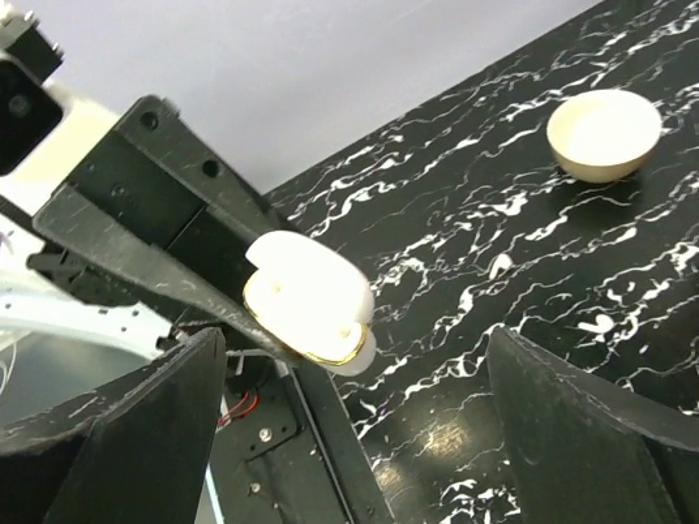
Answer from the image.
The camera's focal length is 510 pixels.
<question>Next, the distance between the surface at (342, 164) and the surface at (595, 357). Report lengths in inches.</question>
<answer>16.8 inches</answer>
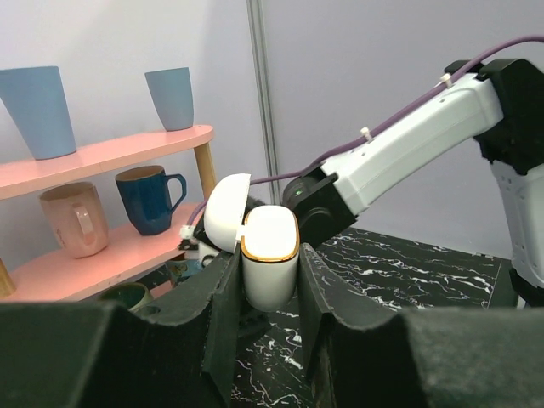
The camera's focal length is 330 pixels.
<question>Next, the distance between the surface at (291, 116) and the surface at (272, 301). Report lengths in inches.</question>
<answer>37.3 inches</answer>
